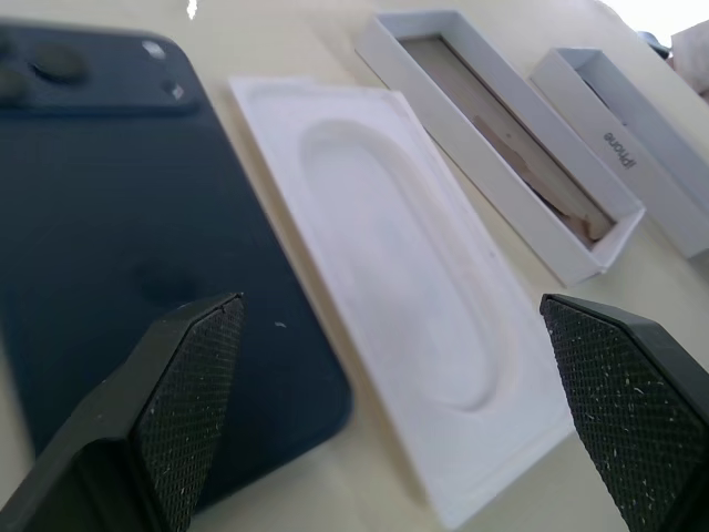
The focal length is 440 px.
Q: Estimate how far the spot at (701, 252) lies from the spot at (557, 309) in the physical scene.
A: 0.322 m
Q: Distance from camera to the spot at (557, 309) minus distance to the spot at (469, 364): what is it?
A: -0.066 m
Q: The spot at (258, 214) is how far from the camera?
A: 0.146 m
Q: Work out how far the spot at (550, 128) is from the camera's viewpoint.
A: 0.283 m
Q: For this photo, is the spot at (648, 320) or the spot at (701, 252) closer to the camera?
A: the spot at (648, 320)
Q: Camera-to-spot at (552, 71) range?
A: 0.331 m
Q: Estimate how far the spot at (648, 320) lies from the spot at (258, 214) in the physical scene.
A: 0.112 m
